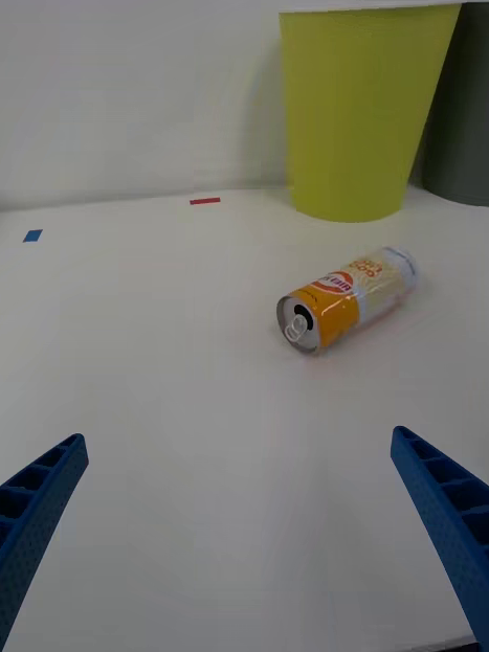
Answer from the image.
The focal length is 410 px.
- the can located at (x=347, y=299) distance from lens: 33.0 centimetres.
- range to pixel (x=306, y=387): 31.3 centimetres.
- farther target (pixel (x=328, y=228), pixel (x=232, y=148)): Pixel (x=232, y=148).
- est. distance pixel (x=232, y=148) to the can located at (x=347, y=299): 39.5 centimetres.
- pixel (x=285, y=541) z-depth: 22.4 centimetres.
